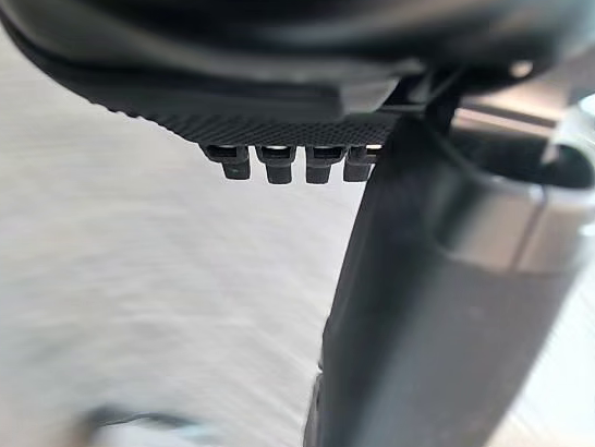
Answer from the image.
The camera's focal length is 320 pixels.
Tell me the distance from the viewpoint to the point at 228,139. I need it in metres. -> Around 0.067 metres
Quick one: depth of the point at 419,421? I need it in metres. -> Around 0.060 metres
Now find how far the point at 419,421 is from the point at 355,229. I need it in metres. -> Around 0.038 metres
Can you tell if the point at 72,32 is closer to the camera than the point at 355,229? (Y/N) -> Y
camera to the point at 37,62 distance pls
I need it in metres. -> Around 0.045 metres
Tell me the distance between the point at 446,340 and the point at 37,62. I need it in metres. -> Around 0.073 metres
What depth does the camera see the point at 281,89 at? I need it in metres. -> Around 0.045 metres
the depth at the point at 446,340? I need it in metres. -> Around 0.053 metres
